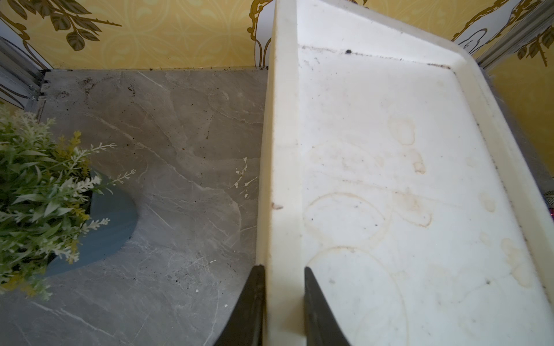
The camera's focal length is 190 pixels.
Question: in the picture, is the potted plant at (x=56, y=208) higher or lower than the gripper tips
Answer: higher

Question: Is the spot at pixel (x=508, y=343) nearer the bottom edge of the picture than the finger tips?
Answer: yes

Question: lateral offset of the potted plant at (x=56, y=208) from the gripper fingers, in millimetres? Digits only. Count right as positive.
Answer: -197

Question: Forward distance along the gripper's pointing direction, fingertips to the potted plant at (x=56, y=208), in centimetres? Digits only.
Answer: 7.7

